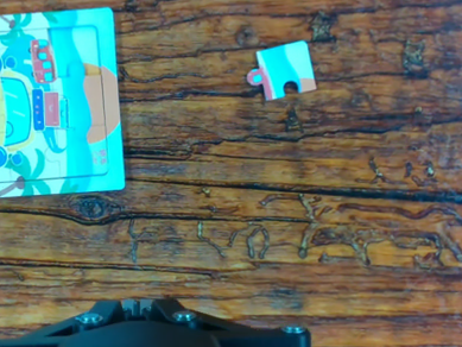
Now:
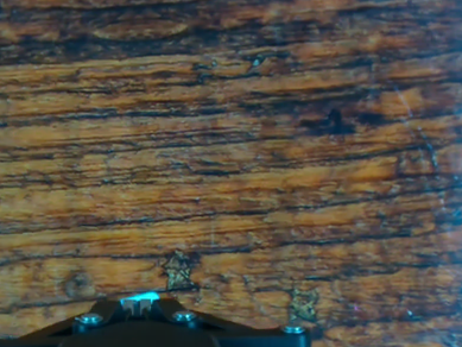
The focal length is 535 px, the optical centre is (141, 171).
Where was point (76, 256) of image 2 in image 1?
[245, 13]
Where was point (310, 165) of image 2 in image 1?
out of view
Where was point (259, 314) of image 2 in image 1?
[379, 57]
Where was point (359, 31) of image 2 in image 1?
out of view
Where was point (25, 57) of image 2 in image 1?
out of view
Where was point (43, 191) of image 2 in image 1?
out of view
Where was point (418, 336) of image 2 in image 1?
out of view
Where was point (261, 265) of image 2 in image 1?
[381, 21]
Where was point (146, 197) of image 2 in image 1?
out of view
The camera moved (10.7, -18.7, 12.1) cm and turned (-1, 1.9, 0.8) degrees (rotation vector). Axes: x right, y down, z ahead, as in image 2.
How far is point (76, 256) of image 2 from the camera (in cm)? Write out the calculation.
Same point in image 1: (245, 13)
Lens distortion: small
Corrected for the turn = (245, 13) rotated by (1, -1.9, -0.8) degrees = (225, 2)
Parallax in y = 2 − 256 = -254 px
Pixels from centre = 2 − 171 = -169 px
Depth = (focal length × move down − pixels from centre × move ahead) / parallax = (535 × (-18.7) − (-169) × 12.1) / (-254) = (-10004.5 − (-2044.9)) / (-254) = -7959.6 / (-254) = 31.3 cm
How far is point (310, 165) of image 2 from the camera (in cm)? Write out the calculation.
Same point in image 1: out of view, so can't triangulate
Depth ≈ 31.4 cm
